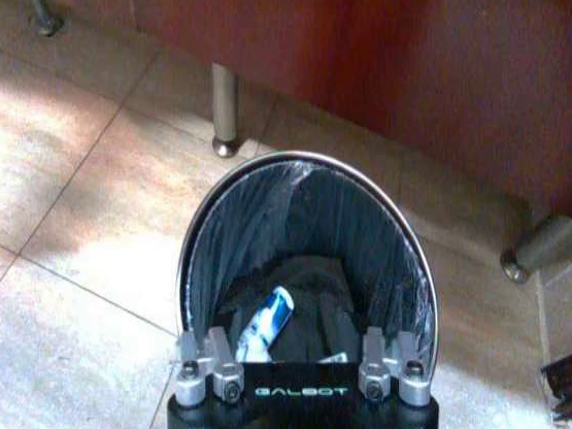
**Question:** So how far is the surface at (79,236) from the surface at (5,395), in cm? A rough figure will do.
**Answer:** About 21 cm.

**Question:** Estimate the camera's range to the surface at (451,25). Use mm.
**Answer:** About 397 mm.

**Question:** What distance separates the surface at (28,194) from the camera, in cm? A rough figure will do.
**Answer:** About 61 cm.

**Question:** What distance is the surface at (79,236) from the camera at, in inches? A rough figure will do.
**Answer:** About 23 in.

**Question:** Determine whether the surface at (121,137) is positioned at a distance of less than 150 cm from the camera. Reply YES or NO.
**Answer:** YES.

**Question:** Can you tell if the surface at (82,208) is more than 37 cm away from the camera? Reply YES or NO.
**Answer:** YES.

